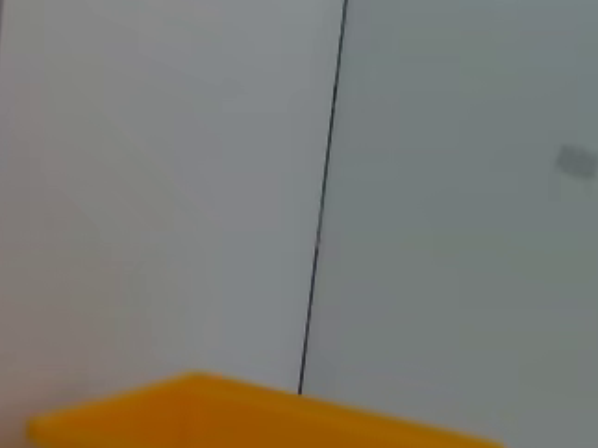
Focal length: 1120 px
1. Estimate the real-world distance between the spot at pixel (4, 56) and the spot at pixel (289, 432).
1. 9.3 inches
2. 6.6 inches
1
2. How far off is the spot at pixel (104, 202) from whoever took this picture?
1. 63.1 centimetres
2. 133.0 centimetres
1
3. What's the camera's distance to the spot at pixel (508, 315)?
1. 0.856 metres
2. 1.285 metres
1
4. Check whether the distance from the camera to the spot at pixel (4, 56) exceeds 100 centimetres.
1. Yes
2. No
2
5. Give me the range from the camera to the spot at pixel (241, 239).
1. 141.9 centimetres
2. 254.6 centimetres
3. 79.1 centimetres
3
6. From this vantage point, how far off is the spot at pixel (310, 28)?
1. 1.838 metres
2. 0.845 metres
2
